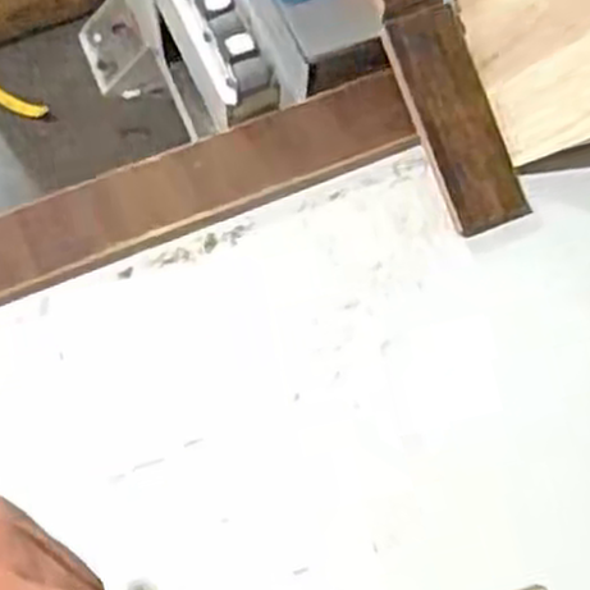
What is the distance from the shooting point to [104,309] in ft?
2.592

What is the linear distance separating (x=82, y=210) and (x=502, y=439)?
37.9 centimetres

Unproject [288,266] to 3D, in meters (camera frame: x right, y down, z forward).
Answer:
(-0.006, -0.023, 0.800)

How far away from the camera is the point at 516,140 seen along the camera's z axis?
0.823 m

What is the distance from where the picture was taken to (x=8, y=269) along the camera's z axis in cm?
78.4

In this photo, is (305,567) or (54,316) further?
(54,316)

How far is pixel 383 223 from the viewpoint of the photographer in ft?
2.692

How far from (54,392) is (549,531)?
391 mm

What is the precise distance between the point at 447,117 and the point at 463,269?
0.124 meters

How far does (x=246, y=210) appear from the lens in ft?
2.680

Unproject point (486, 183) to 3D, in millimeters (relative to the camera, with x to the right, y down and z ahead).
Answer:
(154, -90, 810)

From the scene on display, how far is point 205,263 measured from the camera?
0.802 m

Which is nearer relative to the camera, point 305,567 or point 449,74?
point 305,567

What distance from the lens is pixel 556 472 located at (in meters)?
0.771

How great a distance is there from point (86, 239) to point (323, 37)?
308 mm

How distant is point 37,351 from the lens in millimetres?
776

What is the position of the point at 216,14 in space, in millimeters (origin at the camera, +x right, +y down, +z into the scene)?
(-66, -234, 827)

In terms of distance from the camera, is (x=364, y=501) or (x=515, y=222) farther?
(x=515, y=222)

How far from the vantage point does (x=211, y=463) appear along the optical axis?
738 mm

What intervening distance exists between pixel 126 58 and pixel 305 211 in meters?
1.205

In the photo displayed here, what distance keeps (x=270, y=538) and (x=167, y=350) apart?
16.7cm
